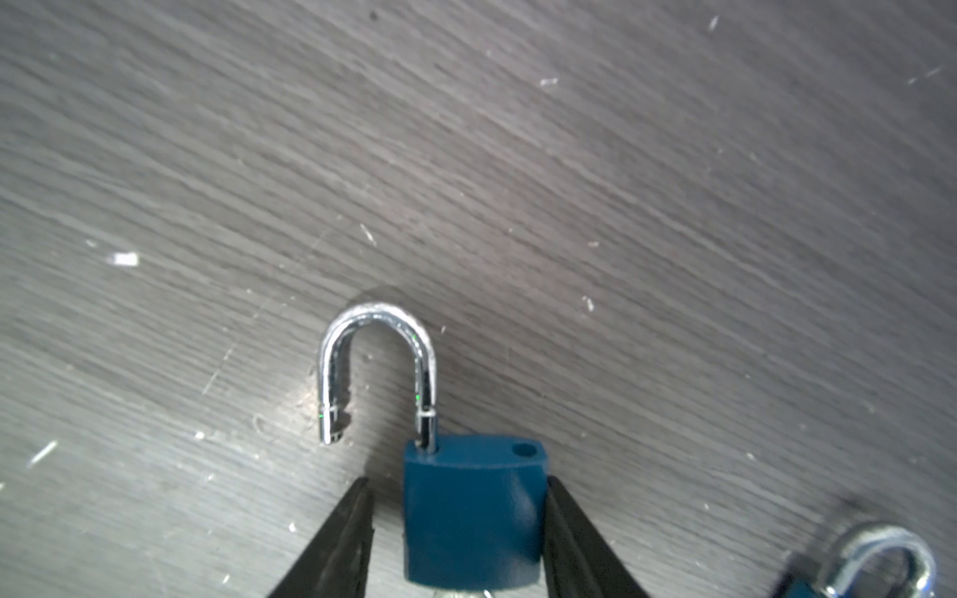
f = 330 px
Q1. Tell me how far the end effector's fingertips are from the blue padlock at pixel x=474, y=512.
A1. approximately 0.6 in

